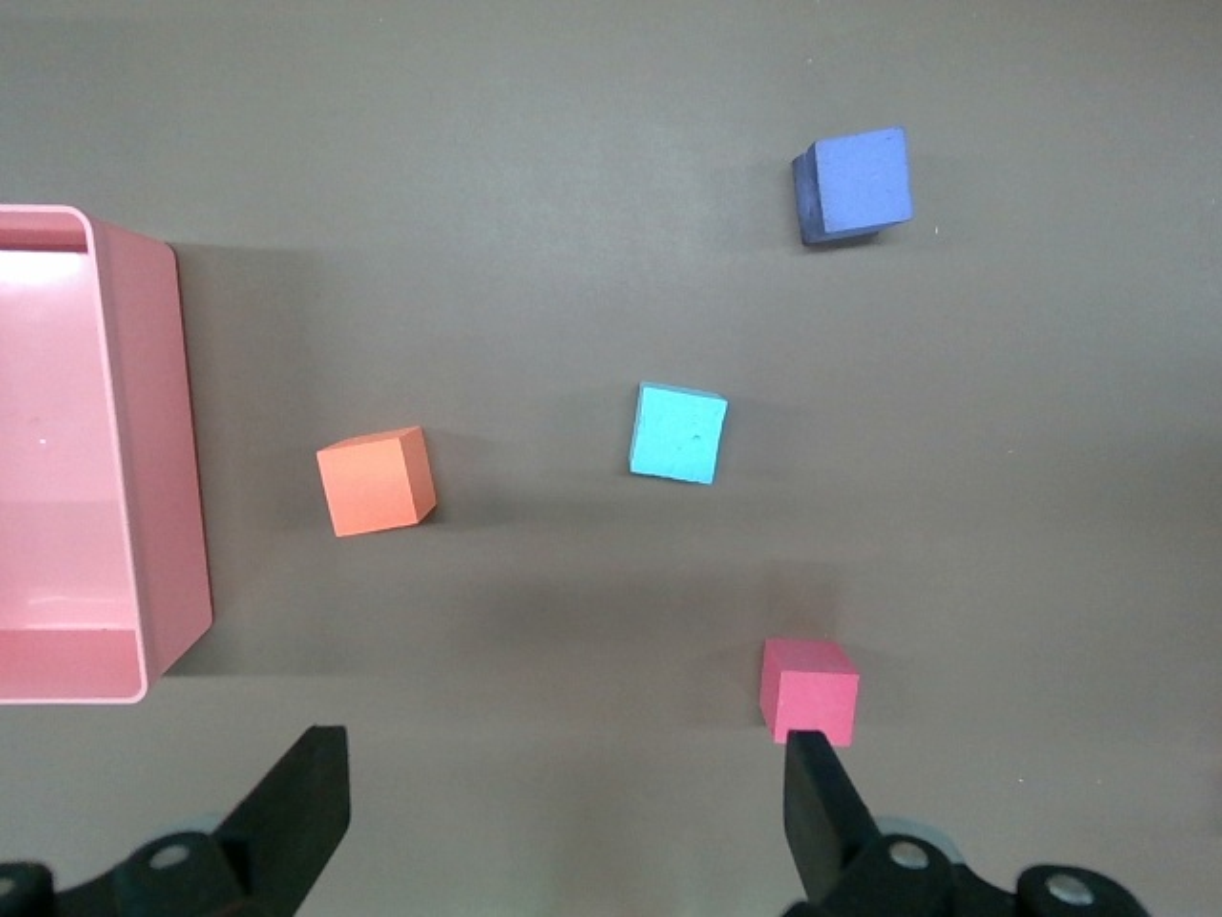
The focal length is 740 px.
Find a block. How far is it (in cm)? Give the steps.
Position in the image: (375, 476)
Opposite edges: (326, 492), (431, 472)
Size in the image = sqrt((431 - 326)**2 + (492 - 472)**2) = 107 px
Physical size ~ 7.5 cm
Depth = focal length * physical size / size in the image = 740 * 7.5 / 107 = 51.9 cm
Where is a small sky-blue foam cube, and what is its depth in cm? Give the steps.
Position in the image: (676, 438)
Opposite edges: (671, 479), (685, 388)
Size in the image = sqrt((685 - 671)**2 + (479 - 388)**2) = 92 px
Physical size ~ 6.3 cm
Depth = focal length * physical size / size in the image = 740 * 6.3 / 92 = 50.7 cm
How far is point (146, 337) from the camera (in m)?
0.495
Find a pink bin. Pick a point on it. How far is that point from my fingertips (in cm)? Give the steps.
Where the fingertips would meet: pixel (570, 746), depth ~ 16.4 cm
Pink bin: pixel (104, 568), depth ~ 58.3 cm
Forward = object depth - fingertip depth = 58.3 - 16.4 = 41.9 cm
Right of the fingertips ~ -39.7 cm
Down from the fingertips ~ 1.8 cm
Distance = sqrt(forward**2 + right**2 + down**2) = sqrt(41.9**2 + (-39.7)**2 + 1.8**2) = 57.7 cm
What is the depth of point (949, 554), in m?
0.587
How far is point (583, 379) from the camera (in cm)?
55.9
